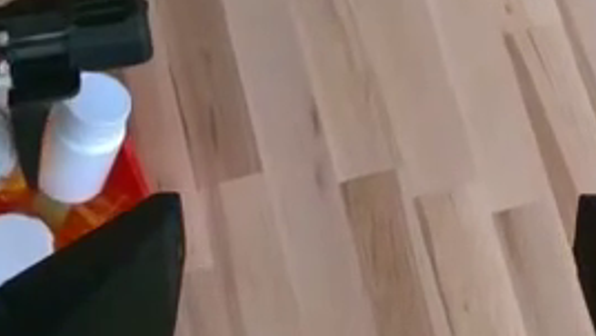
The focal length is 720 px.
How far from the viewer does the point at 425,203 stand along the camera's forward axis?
1.529ft

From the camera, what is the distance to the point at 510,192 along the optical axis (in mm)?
467

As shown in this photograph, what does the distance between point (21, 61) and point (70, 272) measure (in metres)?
0.24

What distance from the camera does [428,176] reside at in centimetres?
46.8

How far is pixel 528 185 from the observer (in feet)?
1.54

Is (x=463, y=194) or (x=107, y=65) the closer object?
(x=107, y=65)

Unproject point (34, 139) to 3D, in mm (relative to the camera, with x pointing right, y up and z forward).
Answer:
(-118, 14, 329)

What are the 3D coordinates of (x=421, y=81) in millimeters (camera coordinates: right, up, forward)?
(83, 58, 476)

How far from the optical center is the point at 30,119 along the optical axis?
0.32 meters

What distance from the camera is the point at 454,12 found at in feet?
1.58

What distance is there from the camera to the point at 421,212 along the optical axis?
46.5 centimetres

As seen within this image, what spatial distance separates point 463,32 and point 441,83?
39mm

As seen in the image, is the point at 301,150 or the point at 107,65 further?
the point at 301,150

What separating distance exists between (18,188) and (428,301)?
25.2 cm

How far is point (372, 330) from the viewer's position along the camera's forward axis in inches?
17.98

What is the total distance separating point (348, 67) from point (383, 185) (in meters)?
0.08

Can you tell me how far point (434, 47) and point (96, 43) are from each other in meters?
0.26

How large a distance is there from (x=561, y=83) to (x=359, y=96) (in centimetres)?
13.7

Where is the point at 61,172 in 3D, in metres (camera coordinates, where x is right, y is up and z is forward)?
(-0.126, -0.002, 0.393)

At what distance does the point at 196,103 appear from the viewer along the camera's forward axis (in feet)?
1.55
